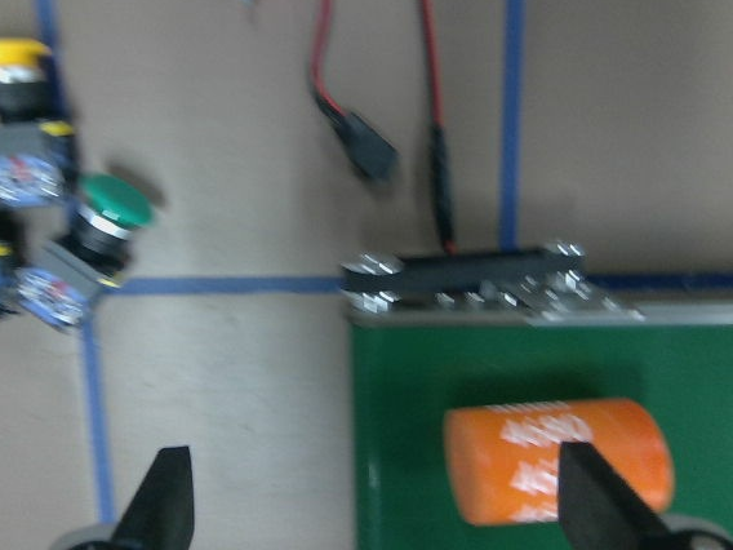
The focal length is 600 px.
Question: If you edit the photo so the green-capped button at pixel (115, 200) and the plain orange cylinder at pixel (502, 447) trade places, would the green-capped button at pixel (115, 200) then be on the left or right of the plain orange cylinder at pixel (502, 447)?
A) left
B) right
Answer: B) right

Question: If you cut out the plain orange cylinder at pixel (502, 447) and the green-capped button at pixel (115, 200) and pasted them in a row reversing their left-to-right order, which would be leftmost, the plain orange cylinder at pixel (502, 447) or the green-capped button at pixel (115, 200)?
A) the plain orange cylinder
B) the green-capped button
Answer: A) the plain orange cylinder

